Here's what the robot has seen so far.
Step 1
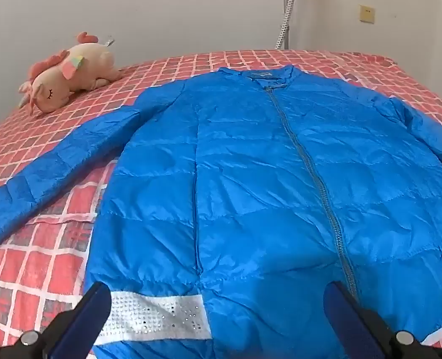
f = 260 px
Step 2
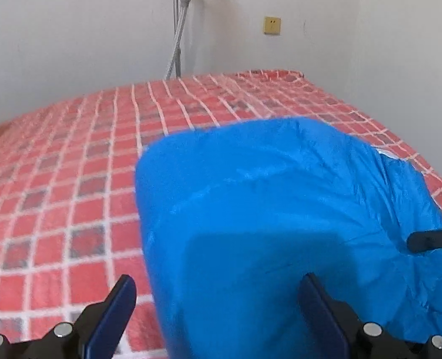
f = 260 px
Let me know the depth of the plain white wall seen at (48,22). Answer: 0.747 meters.
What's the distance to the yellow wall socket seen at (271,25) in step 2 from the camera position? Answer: 1.086 meters.
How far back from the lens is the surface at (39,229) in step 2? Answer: 0.251 meters.
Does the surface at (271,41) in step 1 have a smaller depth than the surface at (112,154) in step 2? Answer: No.
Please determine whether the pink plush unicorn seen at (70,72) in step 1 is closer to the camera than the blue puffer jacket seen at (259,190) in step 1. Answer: No.
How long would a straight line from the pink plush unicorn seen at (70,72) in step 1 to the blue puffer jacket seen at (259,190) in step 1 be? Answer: 0.619 meters.
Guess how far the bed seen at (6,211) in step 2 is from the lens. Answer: 0.273 meters.
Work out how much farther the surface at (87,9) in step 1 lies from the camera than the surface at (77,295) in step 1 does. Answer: 0.756 meters.
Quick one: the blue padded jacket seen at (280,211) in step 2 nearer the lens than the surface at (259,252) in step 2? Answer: No.
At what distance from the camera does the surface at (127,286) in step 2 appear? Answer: 0.096 meters.
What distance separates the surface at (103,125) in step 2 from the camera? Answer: 0.474 meters.
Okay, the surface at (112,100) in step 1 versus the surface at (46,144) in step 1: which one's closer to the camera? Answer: The surface at (46,144) in step 1.
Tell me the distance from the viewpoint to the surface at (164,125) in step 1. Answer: 0.367 meters.
